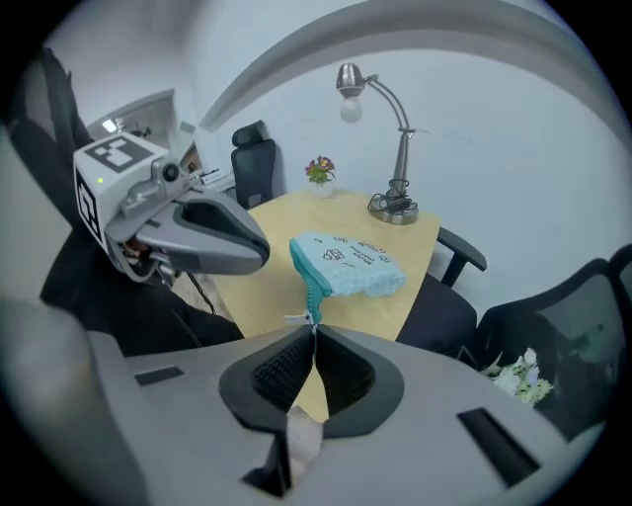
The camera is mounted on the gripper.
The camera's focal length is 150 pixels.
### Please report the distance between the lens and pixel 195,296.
122.9 centimetres

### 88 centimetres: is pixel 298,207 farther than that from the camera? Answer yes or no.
No

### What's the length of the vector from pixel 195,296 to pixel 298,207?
149.4 centimetres

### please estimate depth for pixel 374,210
42.6 centimetres

